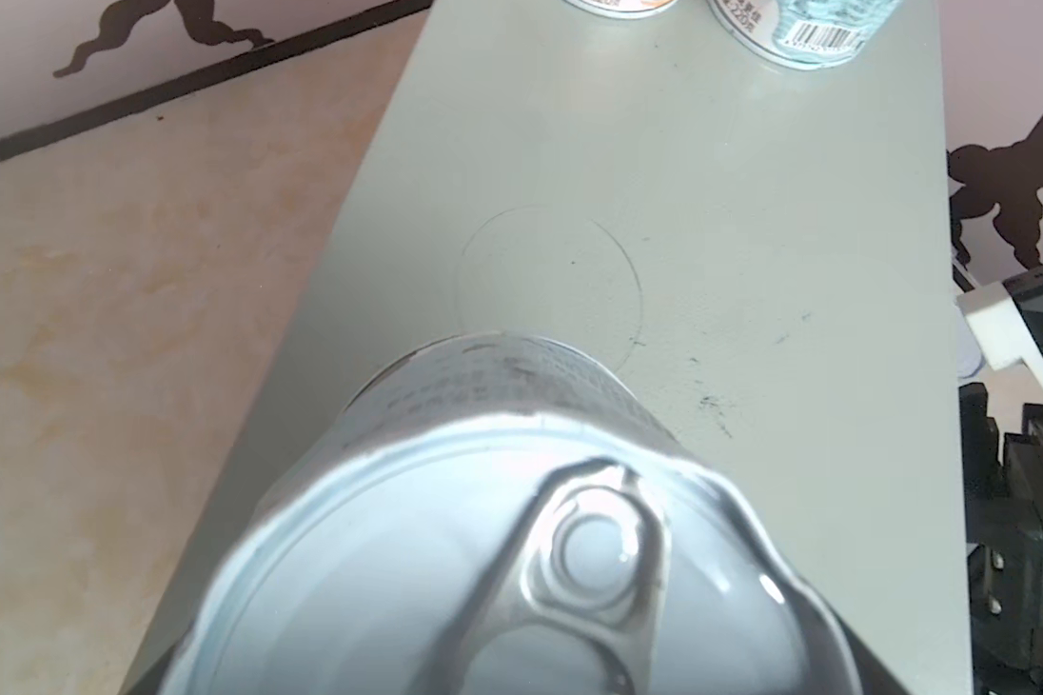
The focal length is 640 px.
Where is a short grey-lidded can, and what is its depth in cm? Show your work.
Location: (514, 649)
Edge pixels: (206, 595), (816, 595)
Apparent size = 816 - 206 = 610 px
True size ≈ 6.4 cm
Depth = focal length × true size / apparent size = 640 × 6.4 / 610 = 6.7 cm
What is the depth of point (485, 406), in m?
0.069
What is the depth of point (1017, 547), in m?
0.268
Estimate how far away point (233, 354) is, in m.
0.521
